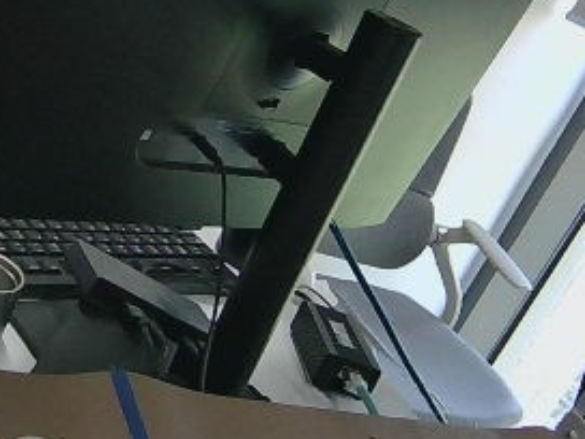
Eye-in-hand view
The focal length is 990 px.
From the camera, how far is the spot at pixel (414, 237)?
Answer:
202.5 cm.
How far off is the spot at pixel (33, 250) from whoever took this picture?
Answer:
82.2 cm.
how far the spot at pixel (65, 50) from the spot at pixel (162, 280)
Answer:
36.4 cm.
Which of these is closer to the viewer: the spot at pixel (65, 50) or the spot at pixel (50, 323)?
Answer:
The spot at pixel (65, 50).
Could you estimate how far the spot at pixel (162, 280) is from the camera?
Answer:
89.4 cm.
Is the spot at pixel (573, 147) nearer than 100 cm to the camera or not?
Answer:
No.
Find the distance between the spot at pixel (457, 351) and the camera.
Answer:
193.1 cm.
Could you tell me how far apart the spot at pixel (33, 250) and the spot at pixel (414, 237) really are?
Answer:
128.6 cm.
